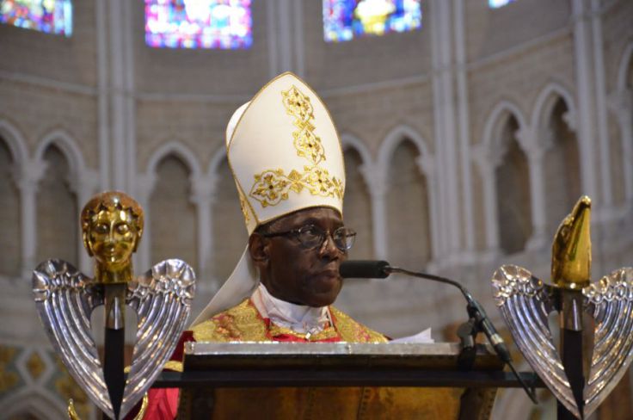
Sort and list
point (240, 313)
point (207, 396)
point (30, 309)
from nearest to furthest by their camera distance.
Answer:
point (207, 396) < point (240, 313) < point (30, 309)

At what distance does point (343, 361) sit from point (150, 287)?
57 centimetres

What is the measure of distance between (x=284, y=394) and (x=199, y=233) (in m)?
22.1

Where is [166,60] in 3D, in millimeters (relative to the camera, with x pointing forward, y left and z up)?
(28757, 1753, 1743)

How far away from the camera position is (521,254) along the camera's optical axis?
25.6 m

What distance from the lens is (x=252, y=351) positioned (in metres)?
5.91

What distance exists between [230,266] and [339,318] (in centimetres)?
1965

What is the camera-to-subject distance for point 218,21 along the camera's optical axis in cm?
2924

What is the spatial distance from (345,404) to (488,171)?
20.6m

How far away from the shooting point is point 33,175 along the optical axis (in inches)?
1059

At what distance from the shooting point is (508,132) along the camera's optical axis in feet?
88.8

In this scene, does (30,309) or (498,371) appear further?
(30,309)

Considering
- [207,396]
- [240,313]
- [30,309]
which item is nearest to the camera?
[207,396]

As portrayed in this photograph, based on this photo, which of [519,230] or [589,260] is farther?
[519,230]

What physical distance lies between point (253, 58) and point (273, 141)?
20.3 m

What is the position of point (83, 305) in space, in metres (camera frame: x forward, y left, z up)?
(6.19, 0.58, -0.24)

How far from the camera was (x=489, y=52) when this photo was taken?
27013mm

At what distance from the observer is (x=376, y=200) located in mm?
27899

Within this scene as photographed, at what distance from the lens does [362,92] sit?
2819cm

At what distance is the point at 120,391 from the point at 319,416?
1.99ft

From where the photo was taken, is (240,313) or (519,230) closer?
(240,313)

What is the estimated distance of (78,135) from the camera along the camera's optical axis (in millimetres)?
27738

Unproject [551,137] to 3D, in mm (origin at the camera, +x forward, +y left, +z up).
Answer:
(26088, -2493, 770)
